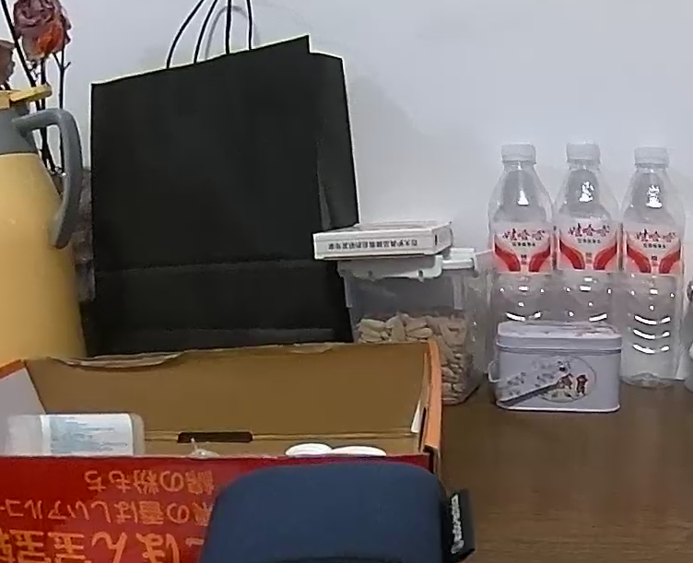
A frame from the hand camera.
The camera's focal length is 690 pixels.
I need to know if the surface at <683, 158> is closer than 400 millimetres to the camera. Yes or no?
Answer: no
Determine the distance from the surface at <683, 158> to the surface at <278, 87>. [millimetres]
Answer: Just about 383 millimetres.
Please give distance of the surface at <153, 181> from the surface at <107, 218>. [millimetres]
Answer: Approximately 65 millimetres.
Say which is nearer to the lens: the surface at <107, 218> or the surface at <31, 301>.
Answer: That would be the surface at <31, 301>.
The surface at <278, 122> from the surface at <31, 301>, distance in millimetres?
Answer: My estimate is 263 millimetres.
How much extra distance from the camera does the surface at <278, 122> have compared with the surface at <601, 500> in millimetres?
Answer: The gap is 239 millimetres.
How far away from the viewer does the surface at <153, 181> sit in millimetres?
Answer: Approximately 644 millimetres.
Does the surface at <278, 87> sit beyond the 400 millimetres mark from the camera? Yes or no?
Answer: yes
